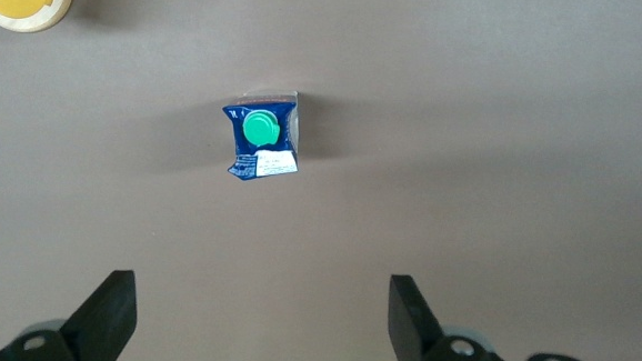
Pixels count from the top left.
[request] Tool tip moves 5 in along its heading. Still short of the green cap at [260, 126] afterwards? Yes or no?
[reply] Yes.
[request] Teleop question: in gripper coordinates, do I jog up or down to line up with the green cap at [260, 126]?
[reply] up
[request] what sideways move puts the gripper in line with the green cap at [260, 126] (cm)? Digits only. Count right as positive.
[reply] -1.7
